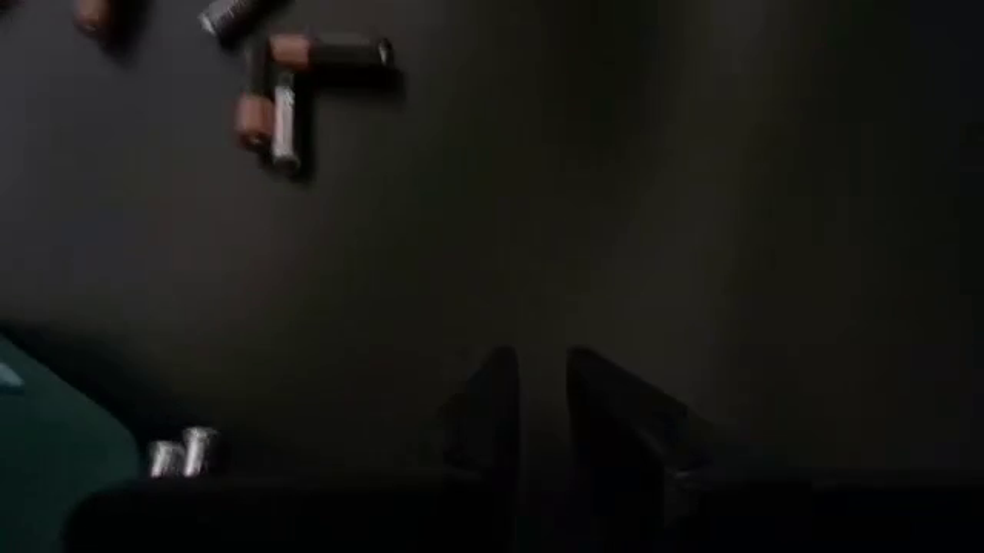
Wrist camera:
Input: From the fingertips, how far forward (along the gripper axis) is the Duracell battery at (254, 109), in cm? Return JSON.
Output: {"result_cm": 10}
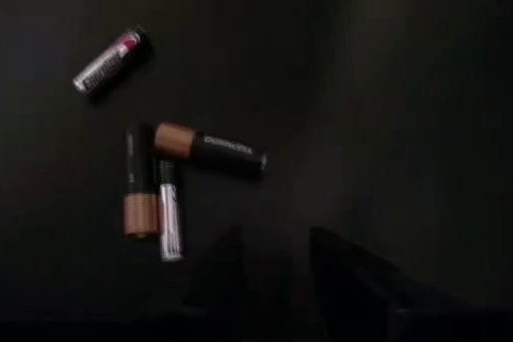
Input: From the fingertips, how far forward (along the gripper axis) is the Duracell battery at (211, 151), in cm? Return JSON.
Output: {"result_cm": 4}
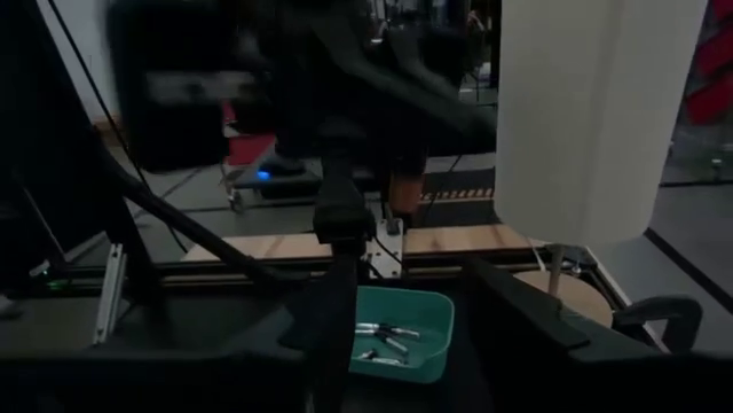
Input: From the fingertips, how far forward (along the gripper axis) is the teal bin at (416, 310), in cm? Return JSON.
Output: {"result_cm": 32}
